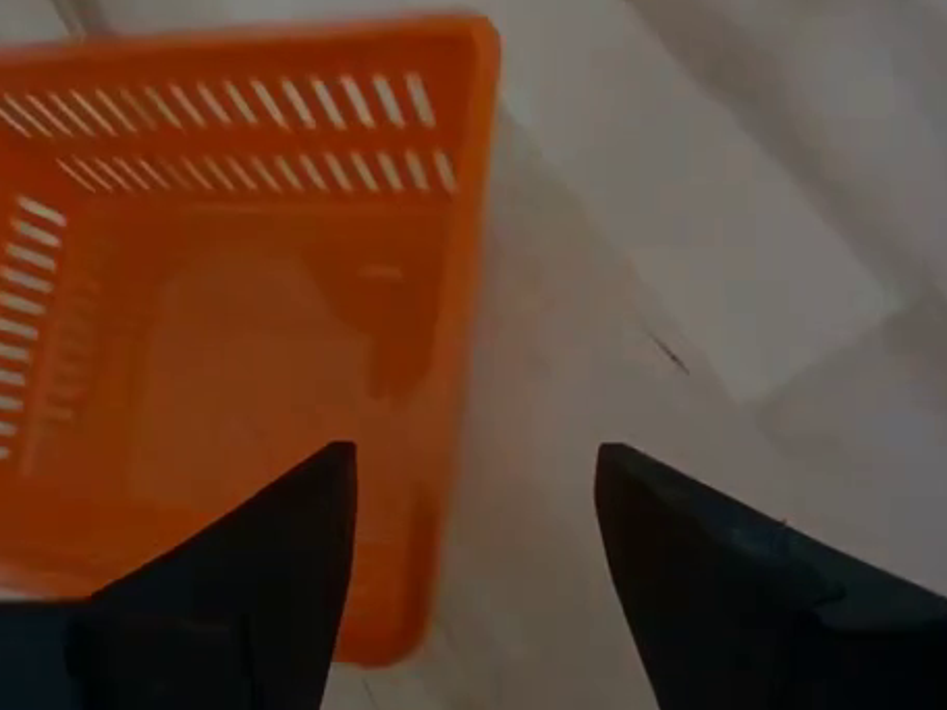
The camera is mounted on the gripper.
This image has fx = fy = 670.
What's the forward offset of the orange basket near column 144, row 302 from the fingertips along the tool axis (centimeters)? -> Roughly 9.4 cm.
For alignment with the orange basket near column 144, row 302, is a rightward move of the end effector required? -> No
